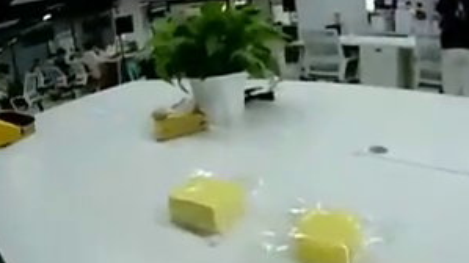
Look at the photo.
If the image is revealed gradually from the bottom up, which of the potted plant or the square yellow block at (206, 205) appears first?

the square yellow block

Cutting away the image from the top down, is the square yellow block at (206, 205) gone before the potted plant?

no

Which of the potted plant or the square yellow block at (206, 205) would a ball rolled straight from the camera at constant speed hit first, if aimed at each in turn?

the square yellow block

